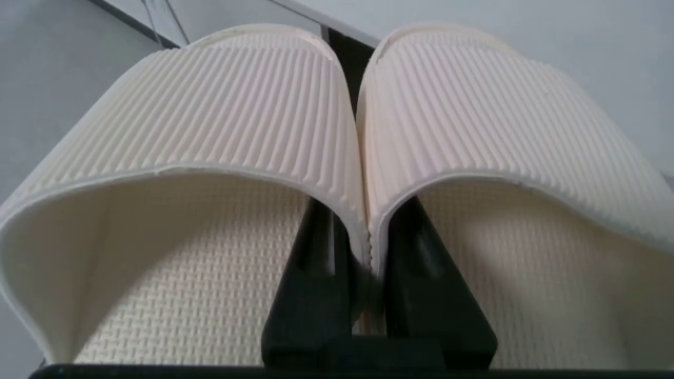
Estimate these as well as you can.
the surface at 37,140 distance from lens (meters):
1.30
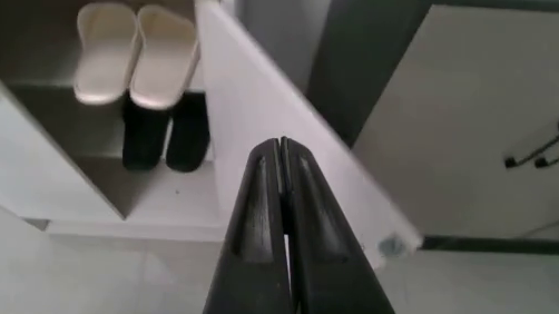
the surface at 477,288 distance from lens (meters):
1.18
